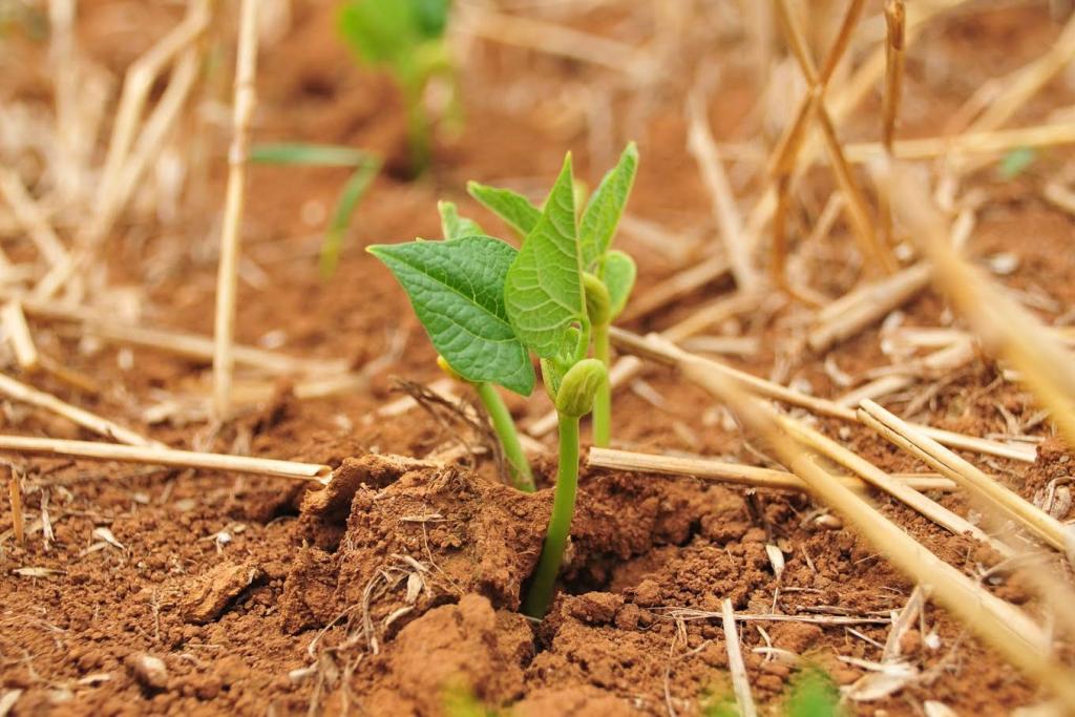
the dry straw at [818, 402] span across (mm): 3
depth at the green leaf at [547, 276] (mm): 310
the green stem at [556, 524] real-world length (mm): 46
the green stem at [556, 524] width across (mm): 5
